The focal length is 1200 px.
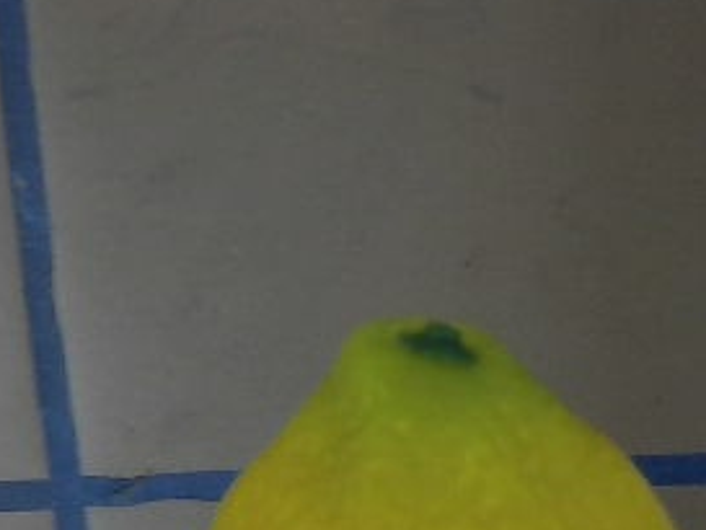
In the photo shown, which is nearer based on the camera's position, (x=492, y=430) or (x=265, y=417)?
(x=492, y=430)

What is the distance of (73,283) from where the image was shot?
348 millimetres

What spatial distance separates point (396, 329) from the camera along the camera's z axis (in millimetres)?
151

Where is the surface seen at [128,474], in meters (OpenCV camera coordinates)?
(-0.068, 0.063, 0.363)

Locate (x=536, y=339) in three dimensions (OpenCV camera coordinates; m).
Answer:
(0.053, 0.022, 0.350)

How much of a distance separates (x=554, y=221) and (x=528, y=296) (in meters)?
0.02

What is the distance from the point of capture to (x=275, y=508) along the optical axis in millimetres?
132

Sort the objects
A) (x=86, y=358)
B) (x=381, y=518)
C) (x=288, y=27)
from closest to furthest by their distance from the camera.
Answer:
(x=381, y=518) → (x=288, y=27) → (x=86, y=358)

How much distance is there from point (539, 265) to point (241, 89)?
9.8 cm

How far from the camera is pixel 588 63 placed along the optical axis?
1.082 feet

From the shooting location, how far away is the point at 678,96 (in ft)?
1.09

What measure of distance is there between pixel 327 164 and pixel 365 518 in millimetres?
221

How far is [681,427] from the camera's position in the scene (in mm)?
355

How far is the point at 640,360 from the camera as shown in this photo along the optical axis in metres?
0.35

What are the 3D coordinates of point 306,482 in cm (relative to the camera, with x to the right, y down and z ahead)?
(-0.5, 2.4, 13.1)

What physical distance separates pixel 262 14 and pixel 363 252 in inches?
2.86

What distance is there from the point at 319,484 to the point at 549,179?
0.727 ft

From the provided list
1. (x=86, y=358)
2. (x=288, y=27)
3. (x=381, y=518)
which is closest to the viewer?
(x=381, y=518)

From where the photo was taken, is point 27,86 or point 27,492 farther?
point 27,492

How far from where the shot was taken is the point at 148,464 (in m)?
0.36

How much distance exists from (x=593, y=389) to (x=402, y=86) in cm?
10.5

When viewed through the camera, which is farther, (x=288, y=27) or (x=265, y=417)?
(x=265, y=417)

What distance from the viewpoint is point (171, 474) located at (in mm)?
362
